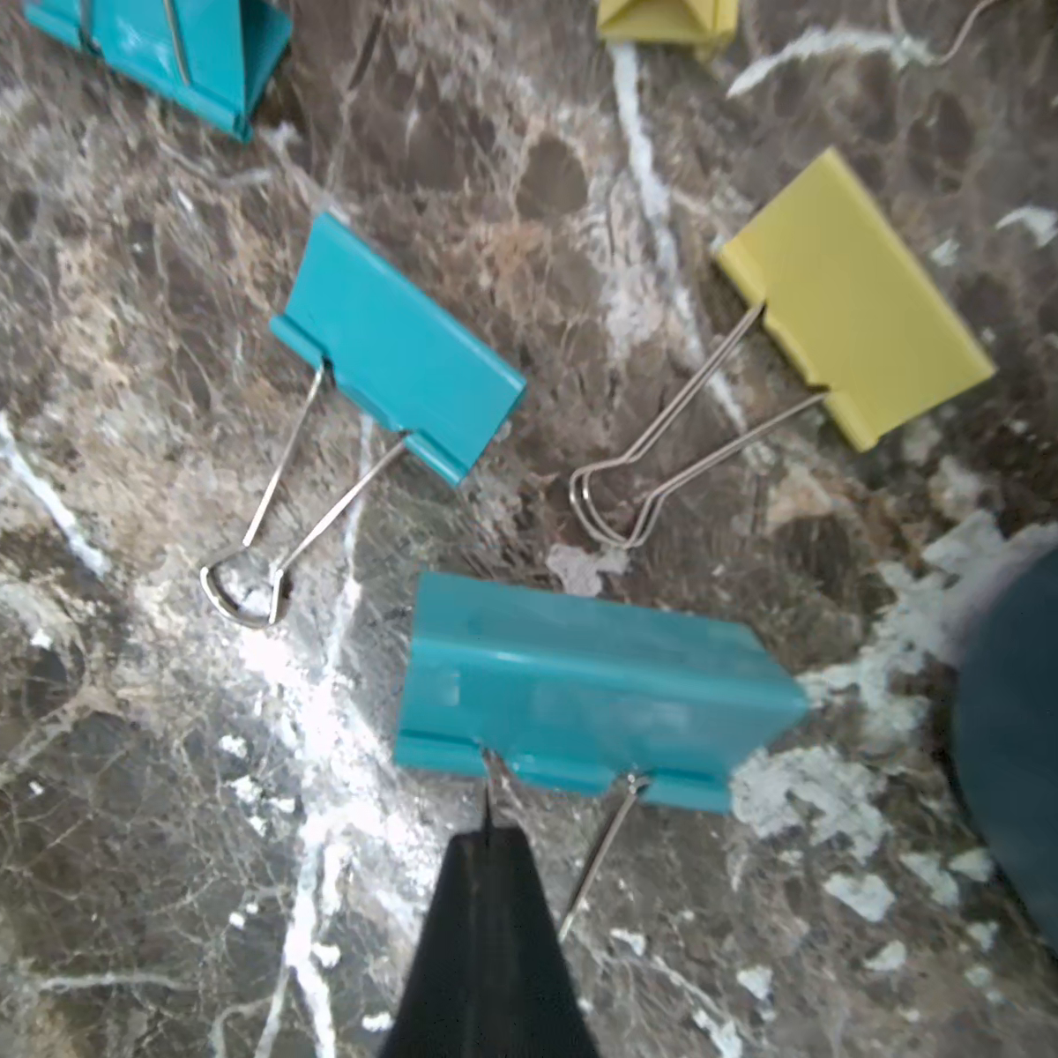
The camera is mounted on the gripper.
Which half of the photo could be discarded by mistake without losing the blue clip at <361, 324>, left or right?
right

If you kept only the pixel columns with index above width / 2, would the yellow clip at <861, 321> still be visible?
yes

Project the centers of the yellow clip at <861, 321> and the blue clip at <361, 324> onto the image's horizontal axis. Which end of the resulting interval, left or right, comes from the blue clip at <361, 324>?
left

